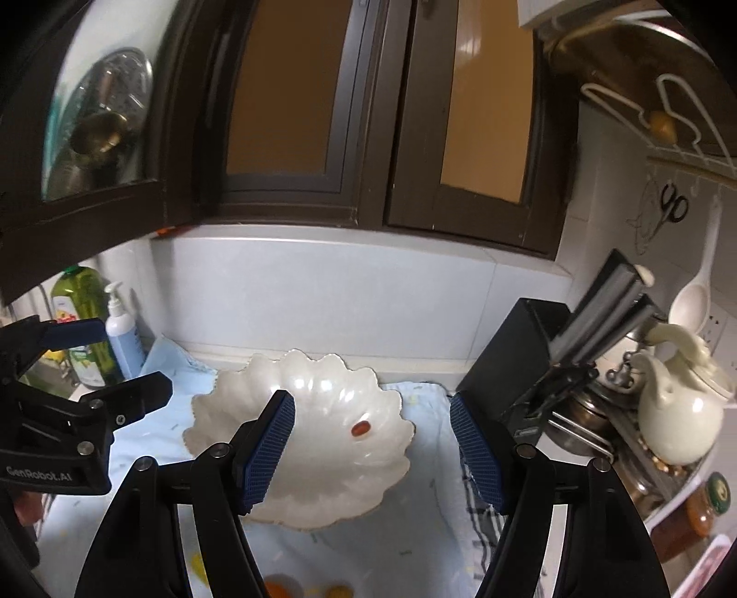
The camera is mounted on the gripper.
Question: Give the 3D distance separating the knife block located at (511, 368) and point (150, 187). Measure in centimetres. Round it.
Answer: around 52 centimetres

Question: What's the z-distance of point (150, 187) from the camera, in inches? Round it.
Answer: around 10 inches

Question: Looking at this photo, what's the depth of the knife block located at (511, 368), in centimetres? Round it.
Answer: around 32 centimetres

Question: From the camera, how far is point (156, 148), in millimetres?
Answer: around 245 millimetres

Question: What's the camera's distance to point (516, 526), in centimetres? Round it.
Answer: around 5 centimetres

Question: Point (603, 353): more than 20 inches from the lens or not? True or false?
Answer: false

